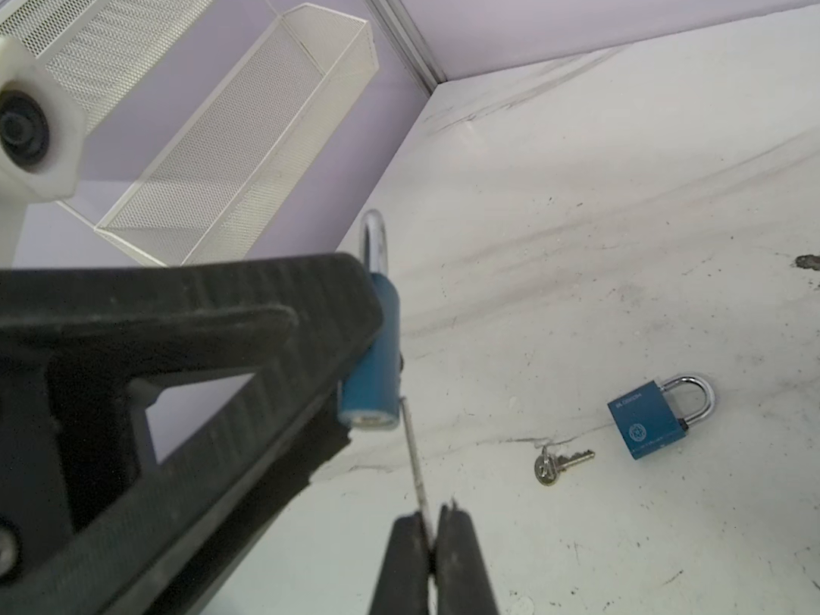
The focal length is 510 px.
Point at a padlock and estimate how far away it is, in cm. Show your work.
Pixel: (645, 418)
Edge pixels: (620, 432), (712, 387)
Apparent size = √((712 − 620)² + (432 − 387)²) = 102 px
Actual size ≈ 6.3 cm
Depth = focal length × actual size ÷ apparent size = 510 × 6.3 ÷ 102 = 31.5 cm
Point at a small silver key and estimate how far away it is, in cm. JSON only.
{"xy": [549, 465], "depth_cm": 35.5}
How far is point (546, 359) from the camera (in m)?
0.41
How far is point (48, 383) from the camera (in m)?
0.09
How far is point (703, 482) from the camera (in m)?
0.30
